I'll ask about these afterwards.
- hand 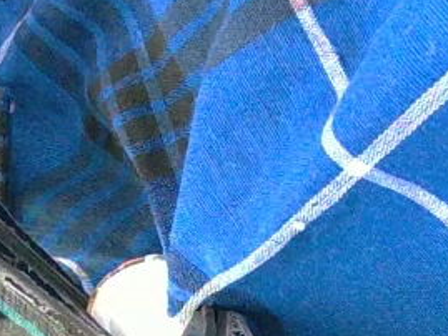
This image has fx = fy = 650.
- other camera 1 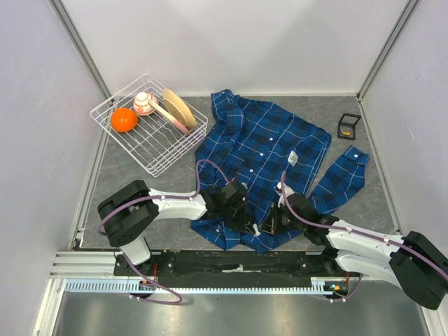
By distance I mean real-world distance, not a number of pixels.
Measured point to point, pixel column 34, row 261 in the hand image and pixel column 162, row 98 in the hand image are 0.047m apart.
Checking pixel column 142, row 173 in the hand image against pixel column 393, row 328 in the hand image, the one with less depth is pixel column 393, row 328 in the hand image.
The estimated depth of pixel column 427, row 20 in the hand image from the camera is 0.097m.
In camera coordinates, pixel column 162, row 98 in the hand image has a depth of 0.154m.
